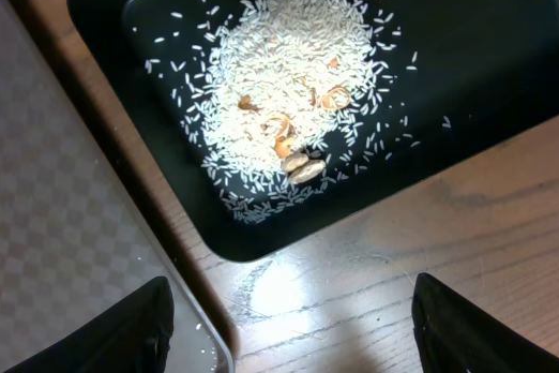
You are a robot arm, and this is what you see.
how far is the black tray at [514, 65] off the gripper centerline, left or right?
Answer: Should be 14.6 centimetres right.
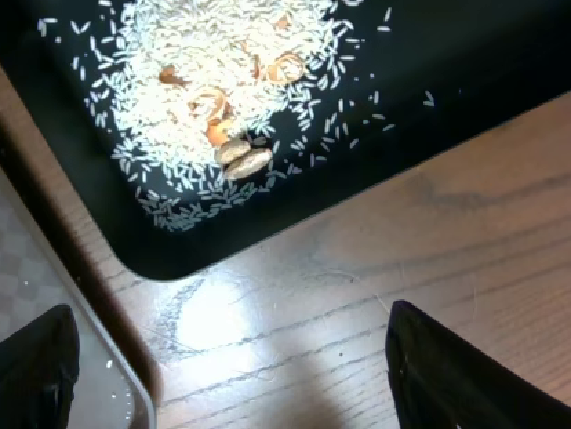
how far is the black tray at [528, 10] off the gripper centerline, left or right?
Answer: Should be 14.9 centimetres right.
